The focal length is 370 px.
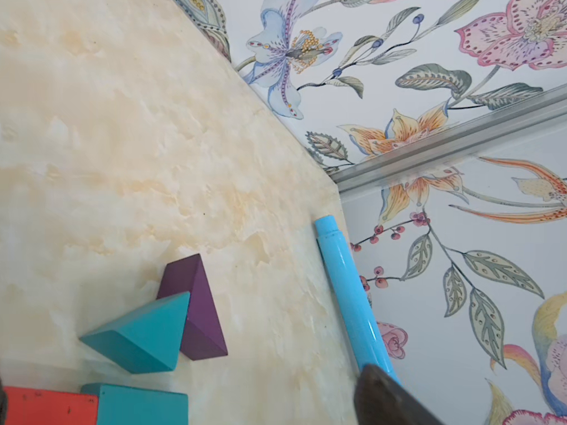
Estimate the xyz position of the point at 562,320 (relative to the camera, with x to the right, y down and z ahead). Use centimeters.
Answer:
(31.1, 11.4, 55.8)

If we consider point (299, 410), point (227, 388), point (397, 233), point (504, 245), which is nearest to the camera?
point (227, 388)

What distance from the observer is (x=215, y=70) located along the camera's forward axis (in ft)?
1.31

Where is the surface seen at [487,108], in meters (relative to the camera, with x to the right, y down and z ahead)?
(0.286, -0.148, 0.643)

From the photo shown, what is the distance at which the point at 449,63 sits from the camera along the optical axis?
557 millimetres

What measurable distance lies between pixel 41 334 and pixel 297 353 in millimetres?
257

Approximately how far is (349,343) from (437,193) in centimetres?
29.8

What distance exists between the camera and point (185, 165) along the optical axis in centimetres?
29.2

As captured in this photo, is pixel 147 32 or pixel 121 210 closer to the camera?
pixel 121 210

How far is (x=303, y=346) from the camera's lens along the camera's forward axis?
386 mm

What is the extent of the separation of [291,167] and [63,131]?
1.158ft

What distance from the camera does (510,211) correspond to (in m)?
0.62

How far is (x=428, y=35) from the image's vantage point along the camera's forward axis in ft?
1.68

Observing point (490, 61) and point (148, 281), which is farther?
point (490, 61)

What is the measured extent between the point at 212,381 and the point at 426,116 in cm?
52.5

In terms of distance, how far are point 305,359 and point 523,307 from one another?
1.096 ft

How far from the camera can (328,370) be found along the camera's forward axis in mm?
419

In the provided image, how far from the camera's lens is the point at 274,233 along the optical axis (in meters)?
0.40

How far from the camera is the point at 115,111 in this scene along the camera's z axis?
233 millimetres

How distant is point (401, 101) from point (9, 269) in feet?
1.87

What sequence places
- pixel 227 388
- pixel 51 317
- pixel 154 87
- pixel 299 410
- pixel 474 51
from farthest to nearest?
pixel 474 51 → pixel 299 410 → pixel 154 87 → pixel 227 388 → pixel 51 317

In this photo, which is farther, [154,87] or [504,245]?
[504,245]

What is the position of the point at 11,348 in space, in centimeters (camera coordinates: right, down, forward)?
(-11.2, 5.4, 13.6)
